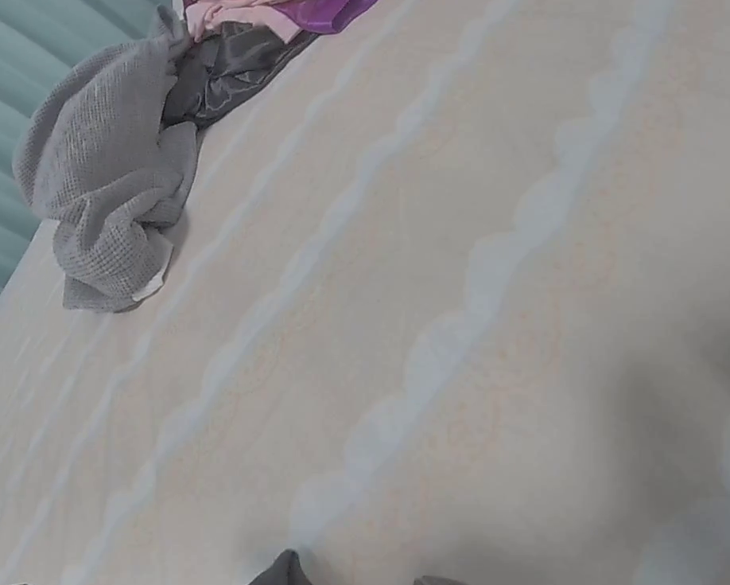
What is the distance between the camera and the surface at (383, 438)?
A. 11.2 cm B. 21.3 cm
A. 11.2 cm
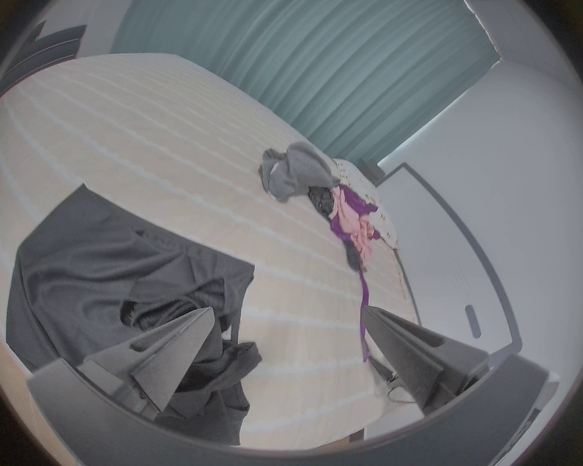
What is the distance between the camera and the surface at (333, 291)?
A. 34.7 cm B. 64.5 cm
A. 34.7 cm
